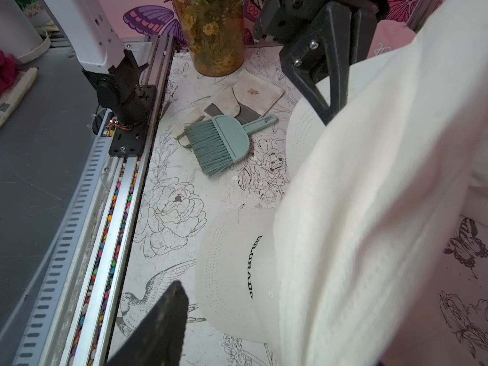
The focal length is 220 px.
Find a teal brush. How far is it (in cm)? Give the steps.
Location: (218, 137)
Opposite edges: (194, 153), (274, 115)
Size in pixels = √((274 − 194)² + (153 − 115)²) = 89 px
Real size ≈ 19.4 cm
Depth = focal length × real size / size in pixels = 220 × 19.4 / 89 = 48.0 cm
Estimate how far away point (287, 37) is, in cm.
18.8
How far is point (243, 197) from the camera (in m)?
0.41
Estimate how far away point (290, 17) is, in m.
0.17
